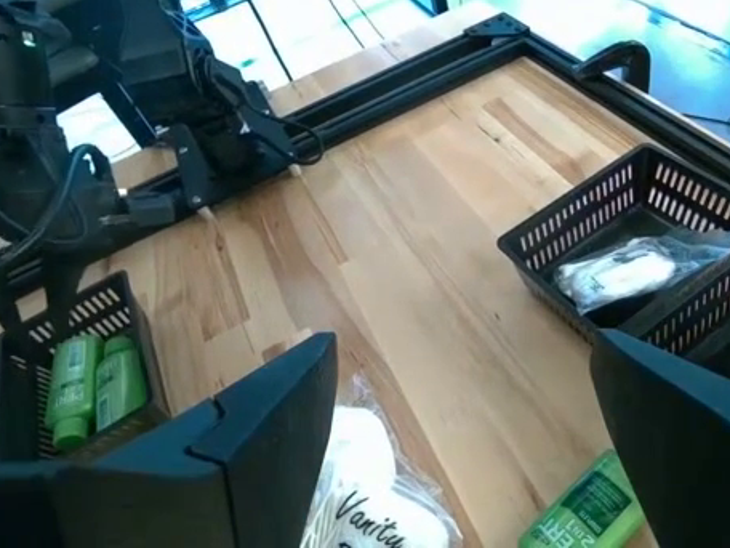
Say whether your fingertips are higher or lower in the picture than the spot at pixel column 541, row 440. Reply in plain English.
The fingertips are higher in the picture.
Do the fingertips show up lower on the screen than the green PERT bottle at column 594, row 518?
No.
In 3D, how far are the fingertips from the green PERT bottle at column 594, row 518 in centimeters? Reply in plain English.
Around 22 cm to the green PERT bottle at column 594, row 518.
